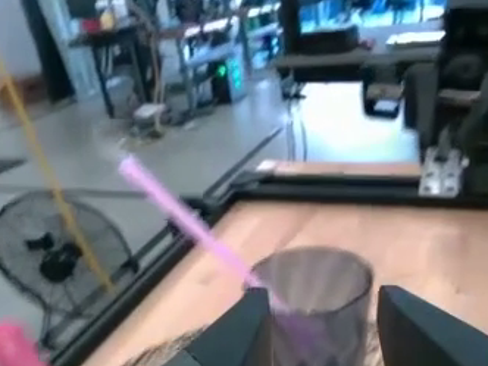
| fingertips → the cup located at (318, 278) | 25 cm |
